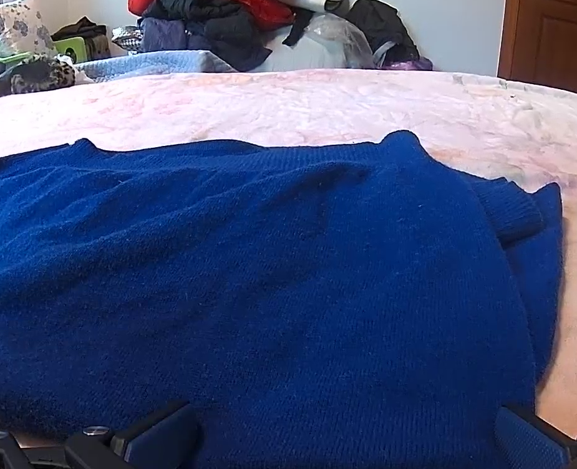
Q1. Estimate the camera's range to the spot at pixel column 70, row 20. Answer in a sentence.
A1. The z-distance from the camera to the spot at pixel column 70, row 20 is 260.5 centimeters.

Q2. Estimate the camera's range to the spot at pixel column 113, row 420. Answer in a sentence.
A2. The z-distance from the camera to the spot at pixel column 113, row 420 is 13.7 centimeters.

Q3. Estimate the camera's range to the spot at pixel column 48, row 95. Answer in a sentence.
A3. The z-distance from the camera to the spot at pixel column 48, row 95 is 73.7 centimeters.

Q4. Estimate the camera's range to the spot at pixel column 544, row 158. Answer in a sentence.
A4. The z-distance from the camera to the spot at pixel column 544, row 158 is 34.9 centimeters.

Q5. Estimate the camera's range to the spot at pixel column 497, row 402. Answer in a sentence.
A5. The z-distance from the camera to the spot at pixel column 497, row 402 is 12.5 centimeters.

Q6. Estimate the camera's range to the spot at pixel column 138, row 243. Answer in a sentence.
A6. The z-distance from the camera to the spot at pixel column 138, row 243 is 20.5 centimeters.

